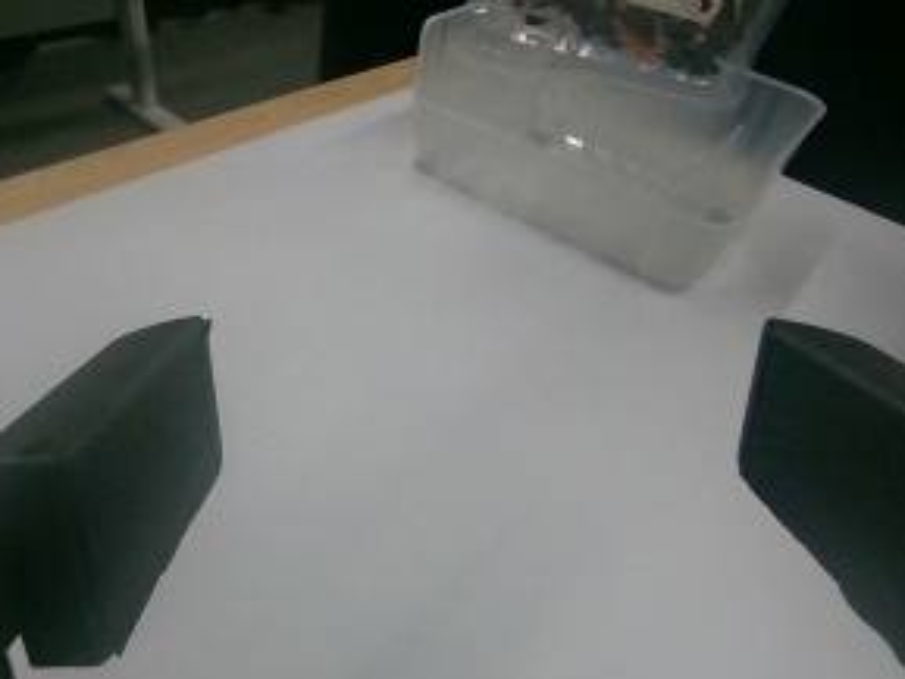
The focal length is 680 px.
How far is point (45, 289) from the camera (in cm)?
33.2
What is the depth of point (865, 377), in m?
0.082
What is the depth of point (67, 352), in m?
0.306
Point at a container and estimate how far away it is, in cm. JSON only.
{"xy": [621, 148], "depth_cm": 48.5}
